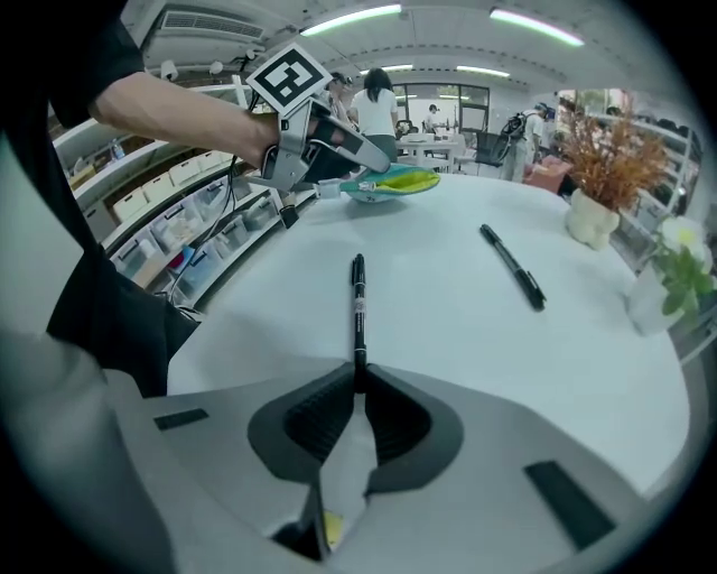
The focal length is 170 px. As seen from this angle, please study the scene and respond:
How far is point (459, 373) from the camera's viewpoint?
10.2 centimetres

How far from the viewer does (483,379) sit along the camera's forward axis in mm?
95

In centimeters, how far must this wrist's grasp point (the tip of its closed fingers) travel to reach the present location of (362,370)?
1.1

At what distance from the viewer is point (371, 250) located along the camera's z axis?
213mm

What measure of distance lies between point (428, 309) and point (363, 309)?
57 millimetres

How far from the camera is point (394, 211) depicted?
0.29m

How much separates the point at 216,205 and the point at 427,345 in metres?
1.94

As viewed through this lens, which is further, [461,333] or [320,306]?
[320,306]

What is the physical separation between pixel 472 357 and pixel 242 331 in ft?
0.68

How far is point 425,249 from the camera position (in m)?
0.20

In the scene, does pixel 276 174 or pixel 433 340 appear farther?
pixel 276 174

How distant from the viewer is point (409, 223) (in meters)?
0.25

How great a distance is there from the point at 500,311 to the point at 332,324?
153 mm

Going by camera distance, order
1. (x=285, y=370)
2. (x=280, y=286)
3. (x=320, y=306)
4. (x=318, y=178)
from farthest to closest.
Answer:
(x=318, y=178)
(x=280, y=286)
(x=320, y=306)
(x=285, y=370)

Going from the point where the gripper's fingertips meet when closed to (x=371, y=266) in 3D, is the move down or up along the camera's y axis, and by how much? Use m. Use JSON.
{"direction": "up", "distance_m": 0.073}

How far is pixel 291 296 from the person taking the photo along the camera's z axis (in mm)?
173

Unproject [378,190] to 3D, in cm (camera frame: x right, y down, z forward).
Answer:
(2.3, -13.0, 21.6)

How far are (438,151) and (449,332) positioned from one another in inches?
146.87

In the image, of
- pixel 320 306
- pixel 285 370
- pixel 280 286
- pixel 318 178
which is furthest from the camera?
pixel 318 178

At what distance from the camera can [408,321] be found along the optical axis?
138 millimetres

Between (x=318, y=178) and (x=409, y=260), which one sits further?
(x=318, y=178)

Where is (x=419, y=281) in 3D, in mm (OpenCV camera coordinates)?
(59, -2, 166)

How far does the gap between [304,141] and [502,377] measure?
27.6 centimetres

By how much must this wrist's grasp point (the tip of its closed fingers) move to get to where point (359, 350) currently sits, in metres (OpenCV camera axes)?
(0.005, -0.002, 0.020)

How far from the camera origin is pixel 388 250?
0.21 meters

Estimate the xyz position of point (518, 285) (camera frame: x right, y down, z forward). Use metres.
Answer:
(0.166, 0.001, 0.142)

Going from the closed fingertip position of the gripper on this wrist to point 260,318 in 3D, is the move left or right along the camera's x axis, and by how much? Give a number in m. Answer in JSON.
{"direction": "left", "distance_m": 0.095}
